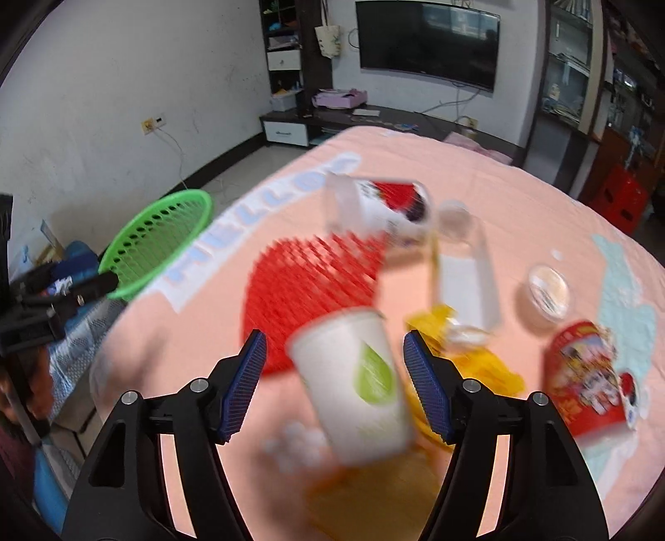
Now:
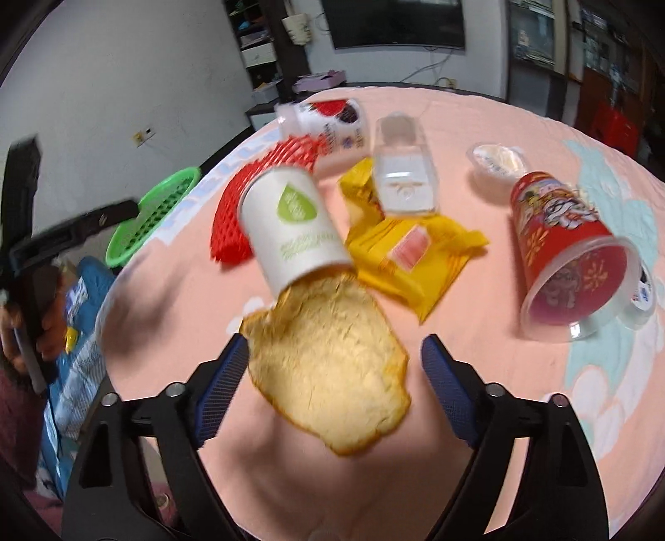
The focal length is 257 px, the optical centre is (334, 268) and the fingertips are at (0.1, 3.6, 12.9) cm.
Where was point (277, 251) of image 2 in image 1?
[351, 428]
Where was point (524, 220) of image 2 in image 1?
[563, 380]
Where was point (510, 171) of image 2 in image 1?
[556, 304]
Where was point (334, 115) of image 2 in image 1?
[401, 209]
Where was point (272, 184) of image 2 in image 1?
[343, 341]
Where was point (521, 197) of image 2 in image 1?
[564, 349]
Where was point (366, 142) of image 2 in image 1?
[425, 241]
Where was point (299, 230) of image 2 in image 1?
[378, 412]
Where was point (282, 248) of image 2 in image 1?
[359, 428]
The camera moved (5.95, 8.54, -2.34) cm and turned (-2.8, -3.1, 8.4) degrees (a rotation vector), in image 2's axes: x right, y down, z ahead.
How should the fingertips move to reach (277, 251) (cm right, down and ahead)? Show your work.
Same point in image 1: (351, 428)
Lens distortion: too large to triangulate
Estimated depth ≈ 14.2 cm
Right of the camera ≈ -3.3 cm
Down from the camera ≈ -1.0 cm
Offset = (right, down, depth) - fingertips = (-3.3, -1.0, 14.2) - (0.1, 3.6, 12.9) = (-3.4, -4.6, 1.3) cm
Between the fingers? no
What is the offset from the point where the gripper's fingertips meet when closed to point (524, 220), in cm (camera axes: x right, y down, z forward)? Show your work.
Same point in image 1: (563, 380)
Lens distortion: too large to triangulate
Estimated depth ≈ 14.0 cm
Right of the camera ≈ 13.2 cm
Down from the camera ≈ -3.3 cm
Offset = (right, down, depth) - fingertips = (13.2, -3.3, 14.0) - (0.1, 3.6, 12.9) = (13.1, -6.9, 1.1) cm
Between the fingers? no
